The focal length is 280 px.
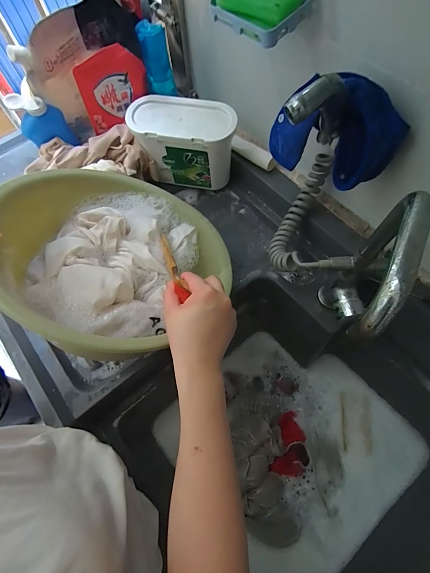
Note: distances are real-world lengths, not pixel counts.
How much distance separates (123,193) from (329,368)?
23.84 inches

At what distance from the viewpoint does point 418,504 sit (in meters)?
0.512

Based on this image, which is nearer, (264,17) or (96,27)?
(264,17)

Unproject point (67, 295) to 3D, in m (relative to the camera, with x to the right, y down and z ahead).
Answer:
(-0.213, 0.015, 0.410)

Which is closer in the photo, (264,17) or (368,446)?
(264,17)

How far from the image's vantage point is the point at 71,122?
24.14 inches

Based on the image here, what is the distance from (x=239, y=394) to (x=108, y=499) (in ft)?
1.287

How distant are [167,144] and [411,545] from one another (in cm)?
86.0

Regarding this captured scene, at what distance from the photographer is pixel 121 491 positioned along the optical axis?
0.342m

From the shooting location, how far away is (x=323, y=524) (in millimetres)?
541

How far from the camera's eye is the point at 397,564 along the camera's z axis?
453 mm

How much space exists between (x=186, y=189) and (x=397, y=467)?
0.785 meters

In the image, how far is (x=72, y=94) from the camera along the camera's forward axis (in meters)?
0.573

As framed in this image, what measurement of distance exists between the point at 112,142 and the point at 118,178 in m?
0.115

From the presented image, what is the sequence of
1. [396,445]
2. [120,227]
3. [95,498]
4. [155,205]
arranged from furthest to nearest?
[396,445] → [155,205] → [120,227] → [95,498]

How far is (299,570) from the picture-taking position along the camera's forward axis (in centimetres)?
51.3

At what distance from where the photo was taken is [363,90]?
0.340m

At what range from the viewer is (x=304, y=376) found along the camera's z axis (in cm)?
67.5

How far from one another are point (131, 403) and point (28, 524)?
319 millimetres

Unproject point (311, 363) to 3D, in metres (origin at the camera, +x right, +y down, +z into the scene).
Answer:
(0.244, 0.194, 0.683)

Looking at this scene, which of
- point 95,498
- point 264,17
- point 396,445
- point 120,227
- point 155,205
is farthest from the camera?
point 396,445

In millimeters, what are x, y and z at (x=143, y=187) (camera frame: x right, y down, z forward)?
(-134, -184, 537)
